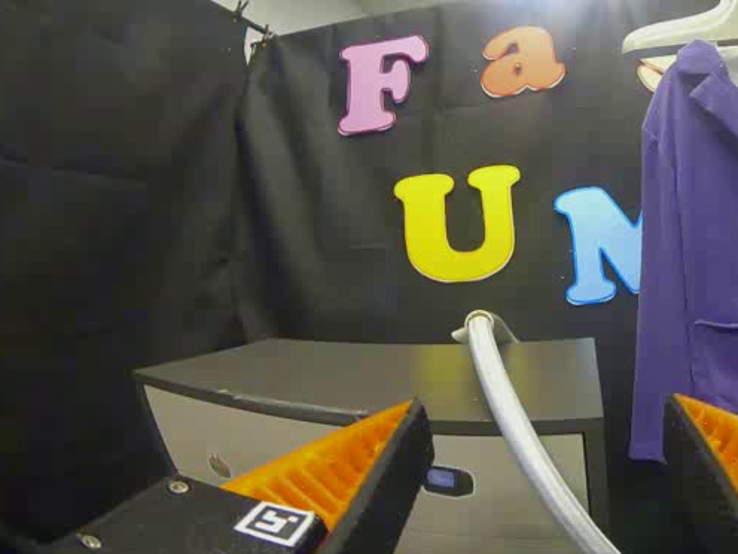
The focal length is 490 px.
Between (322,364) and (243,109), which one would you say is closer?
(322,364)

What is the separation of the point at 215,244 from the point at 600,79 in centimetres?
111.3

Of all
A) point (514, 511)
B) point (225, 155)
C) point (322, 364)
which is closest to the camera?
point (514, 511)

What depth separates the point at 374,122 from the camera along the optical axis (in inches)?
48.19

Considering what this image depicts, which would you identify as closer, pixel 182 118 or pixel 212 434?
pixel 212 434

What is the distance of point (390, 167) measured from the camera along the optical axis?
1.22 m

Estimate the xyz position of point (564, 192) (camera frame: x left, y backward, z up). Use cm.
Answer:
(-45.0, -104.9, 22.1)

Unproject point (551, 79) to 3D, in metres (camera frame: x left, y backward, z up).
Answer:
(-0.439, -1.075, 0.573)

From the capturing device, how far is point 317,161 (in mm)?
1252

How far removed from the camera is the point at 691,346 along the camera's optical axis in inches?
18.17

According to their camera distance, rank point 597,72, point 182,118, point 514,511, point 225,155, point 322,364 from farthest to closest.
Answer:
point 225,155
point 182,118
point 597,72
point 322,364
point 514,511

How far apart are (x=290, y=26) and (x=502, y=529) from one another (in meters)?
2.23

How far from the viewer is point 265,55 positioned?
1.32 metres

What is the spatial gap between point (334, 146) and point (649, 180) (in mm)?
901

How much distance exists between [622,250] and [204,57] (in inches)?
48.71

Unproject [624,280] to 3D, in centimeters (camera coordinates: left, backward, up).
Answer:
(-56.3, -98.7, -2.3)

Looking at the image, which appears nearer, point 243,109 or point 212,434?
point 212,434

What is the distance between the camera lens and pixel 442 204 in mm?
1160

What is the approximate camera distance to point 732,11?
0.42 meters

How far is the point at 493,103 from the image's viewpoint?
3.709 feet

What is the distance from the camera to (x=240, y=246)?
129.9 cm

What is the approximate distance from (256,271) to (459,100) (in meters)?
0.74

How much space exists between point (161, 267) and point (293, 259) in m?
0.35
